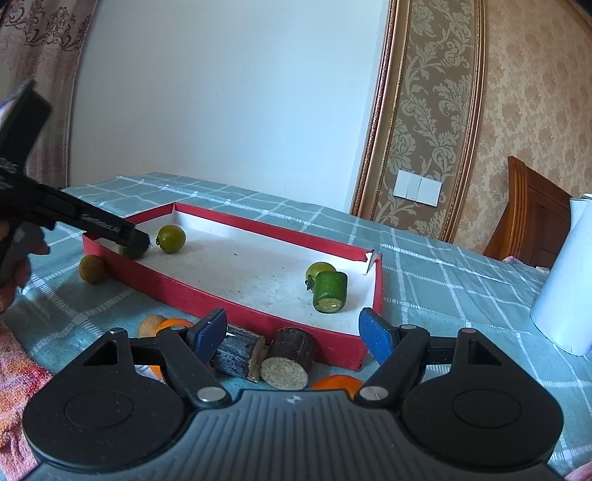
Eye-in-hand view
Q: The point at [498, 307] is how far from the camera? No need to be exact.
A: 13 inches.
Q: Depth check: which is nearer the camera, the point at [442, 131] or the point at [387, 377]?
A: The point at [387, 377].
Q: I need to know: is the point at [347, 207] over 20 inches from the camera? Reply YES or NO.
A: YES.
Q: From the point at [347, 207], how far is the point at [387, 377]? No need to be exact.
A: 35 inches.
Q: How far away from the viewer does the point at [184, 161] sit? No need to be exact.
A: 36 inches.
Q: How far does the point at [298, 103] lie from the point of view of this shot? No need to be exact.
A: 33 inches.
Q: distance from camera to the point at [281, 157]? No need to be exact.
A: 36 inches.
